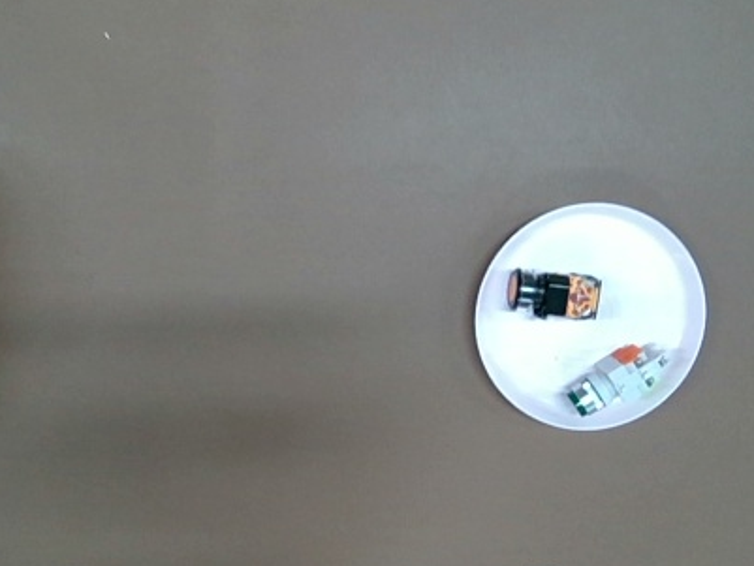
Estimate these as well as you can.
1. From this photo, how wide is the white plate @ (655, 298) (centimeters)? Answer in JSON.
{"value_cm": 18.4}
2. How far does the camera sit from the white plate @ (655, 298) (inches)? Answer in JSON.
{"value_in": 23.2}
